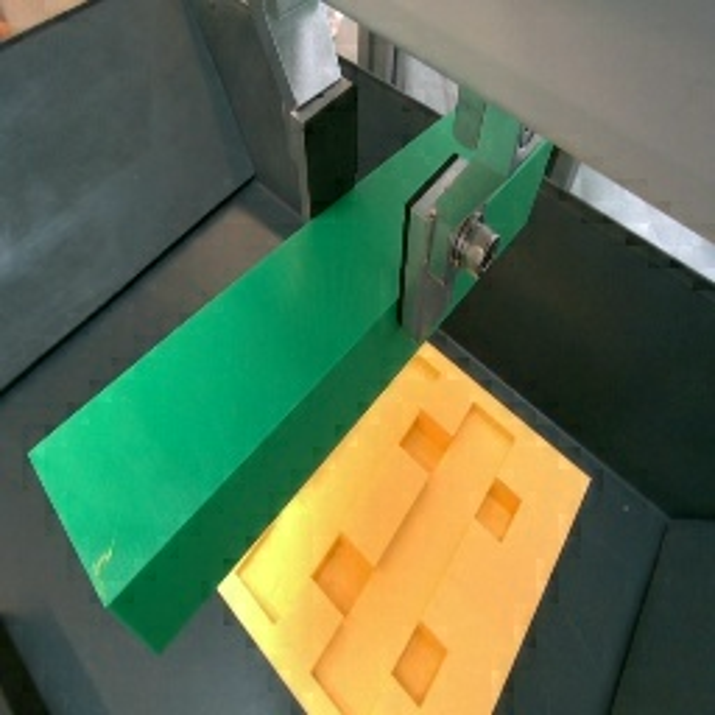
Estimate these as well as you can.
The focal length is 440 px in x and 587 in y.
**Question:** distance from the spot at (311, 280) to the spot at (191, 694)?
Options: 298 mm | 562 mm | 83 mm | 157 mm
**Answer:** 298 mm

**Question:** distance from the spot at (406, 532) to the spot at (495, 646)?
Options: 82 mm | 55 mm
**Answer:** 82 mm

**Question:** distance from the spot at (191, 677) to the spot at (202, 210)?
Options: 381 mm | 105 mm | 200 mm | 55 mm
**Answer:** 381 mm

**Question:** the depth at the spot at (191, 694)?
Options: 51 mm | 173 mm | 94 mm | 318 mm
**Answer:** 318 mm

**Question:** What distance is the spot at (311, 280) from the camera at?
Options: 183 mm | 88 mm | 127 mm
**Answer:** 127 mm

